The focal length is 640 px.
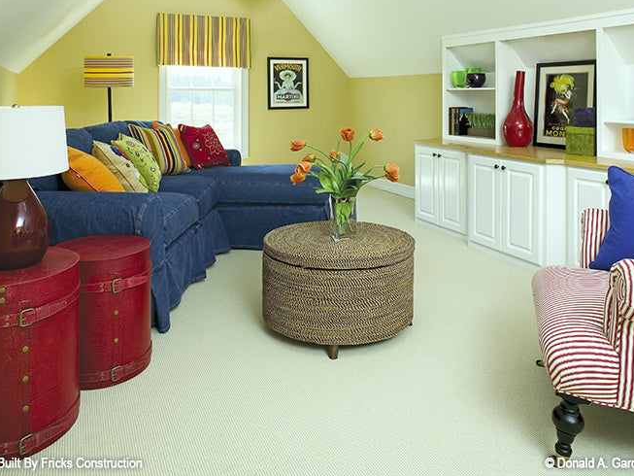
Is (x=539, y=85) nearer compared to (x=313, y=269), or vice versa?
(x=313, y=269)

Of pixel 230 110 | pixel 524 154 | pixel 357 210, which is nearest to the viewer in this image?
pixel 524 154

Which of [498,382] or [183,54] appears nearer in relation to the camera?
[498,382]

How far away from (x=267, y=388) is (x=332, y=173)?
97 cm

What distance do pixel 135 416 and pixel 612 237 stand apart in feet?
5.80

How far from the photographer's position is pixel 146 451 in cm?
205

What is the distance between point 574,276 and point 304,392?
1106mm

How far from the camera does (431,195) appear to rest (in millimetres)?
5450

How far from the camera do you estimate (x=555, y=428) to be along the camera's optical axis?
2.14 m

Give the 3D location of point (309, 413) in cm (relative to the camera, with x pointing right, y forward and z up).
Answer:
(-3, 230, -63)

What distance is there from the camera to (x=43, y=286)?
6.60 feet

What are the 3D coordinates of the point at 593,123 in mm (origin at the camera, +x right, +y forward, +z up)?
(1799, 4179, 742)

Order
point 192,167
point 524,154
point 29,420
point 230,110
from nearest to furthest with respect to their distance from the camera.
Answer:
1. point 29,420
2. point 524,154
3. point 192,167
4. point 230,110

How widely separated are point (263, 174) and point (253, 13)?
3.47 meters

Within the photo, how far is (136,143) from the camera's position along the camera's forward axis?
4100 millimetres

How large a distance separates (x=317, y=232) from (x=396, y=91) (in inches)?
177

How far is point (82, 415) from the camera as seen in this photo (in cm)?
228

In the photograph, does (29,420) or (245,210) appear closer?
(29,420)

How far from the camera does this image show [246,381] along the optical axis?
2.57 meters

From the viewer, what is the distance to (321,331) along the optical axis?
276cm

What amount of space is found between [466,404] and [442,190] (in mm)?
3128

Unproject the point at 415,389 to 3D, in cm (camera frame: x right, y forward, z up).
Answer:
(38, 249, -58)

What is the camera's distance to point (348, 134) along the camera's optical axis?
117 inches
